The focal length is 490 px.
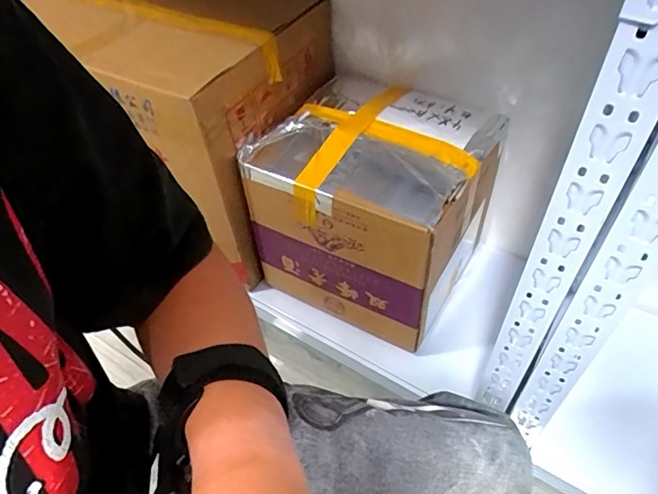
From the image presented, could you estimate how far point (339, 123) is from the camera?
844 mm

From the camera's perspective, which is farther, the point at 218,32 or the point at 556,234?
the point at 218,32

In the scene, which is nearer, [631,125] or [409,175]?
[631,125]

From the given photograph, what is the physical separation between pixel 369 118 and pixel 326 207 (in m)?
0.193

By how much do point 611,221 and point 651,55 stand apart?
146mm

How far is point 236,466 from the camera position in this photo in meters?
0.204

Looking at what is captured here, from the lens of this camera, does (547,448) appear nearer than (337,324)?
Yes

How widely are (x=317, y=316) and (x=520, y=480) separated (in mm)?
561

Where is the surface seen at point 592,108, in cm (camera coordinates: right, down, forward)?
(22.4, -11.8, 40.9)

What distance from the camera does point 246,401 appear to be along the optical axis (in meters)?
0.239

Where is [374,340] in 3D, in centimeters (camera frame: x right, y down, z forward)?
(8.9, 18.4, 95.4)

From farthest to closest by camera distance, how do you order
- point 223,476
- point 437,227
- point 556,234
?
point 437,227 > point 556,234 > point 223,476

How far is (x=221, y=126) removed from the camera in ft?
2.675

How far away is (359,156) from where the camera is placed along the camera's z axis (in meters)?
0.798

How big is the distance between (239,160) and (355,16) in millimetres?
369

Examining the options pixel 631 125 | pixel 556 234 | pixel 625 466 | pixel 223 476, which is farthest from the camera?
pixel 625 466

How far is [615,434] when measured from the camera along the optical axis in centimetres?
81.0

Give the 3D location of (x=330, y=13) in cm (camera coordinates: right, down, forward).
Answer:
(0.2, -45.2, 95.6)

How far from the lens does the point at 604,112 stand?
0.391m

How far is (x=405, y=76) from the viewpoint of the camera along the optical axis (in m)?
0.931

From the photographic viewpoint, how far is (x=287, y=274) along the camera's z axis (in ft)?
3.142

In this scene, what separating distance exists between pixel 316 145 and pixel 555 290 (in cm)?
45.1

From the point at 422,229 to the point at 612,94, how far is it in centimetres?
33.5
